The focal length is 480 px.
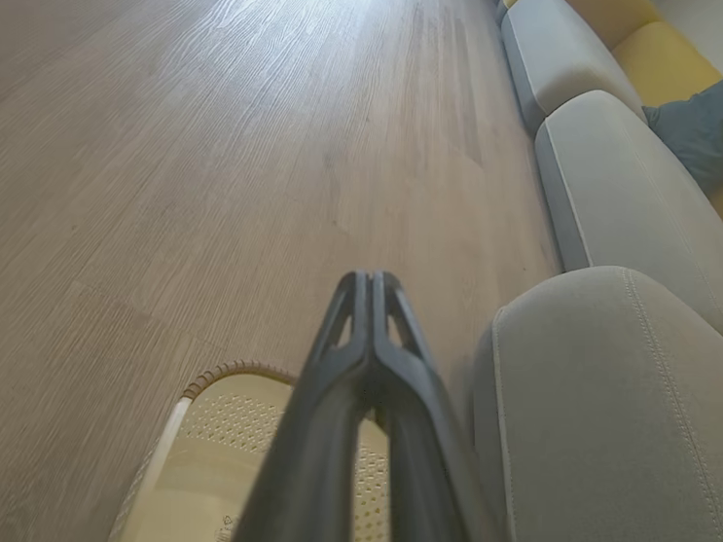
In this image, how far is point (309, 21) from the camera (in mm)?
1170

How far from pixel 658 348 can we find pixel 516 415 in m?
0.20

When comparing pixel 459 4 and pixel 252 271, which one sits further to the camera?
pixel 459 4

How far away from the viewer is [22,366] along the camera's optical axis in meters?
0.46

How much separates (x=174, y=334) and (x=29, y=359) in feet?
0.46

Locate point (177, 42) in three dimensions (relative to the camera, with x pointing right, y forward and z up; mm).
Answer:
(-323, 816, 400)

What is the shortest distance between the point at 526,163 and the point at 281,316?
128.8cm

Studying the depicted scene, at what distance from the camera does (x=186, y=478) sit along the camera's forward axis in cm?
49.3

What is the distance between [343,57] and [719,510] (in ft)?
3.73

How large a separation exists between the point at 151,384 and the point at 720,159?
1.90 meters

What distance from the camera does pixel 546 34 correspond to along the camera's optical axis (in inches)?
78.63

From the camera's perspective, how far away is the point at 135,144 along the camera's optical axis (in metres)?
0.66

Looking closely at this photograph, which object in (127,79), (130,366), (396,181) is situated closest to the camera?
(130,366)

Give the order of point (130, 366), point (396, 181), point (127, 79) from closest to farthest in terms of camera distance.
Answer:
point (130, 366) → point (127, 79) → point (396, 181)

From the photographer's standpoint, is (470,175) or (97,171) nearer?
(97,171)

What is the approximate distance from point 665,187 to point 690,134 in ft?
2.23

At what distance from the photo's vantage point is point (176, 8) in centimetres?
86.0

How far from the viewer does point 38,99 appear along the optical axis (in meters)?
0.60

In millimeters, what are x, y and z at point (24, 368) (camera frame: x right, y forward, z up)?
(-313, 460, -90)

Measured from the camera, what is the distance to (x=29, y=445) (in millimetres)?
436

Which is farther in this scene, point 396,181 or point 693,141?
point 693,141

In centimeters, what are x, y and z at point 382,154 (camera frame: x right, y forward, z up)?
(4.6, 106.4, 26.3)

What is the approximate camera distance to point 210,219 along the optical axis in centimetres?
67.5
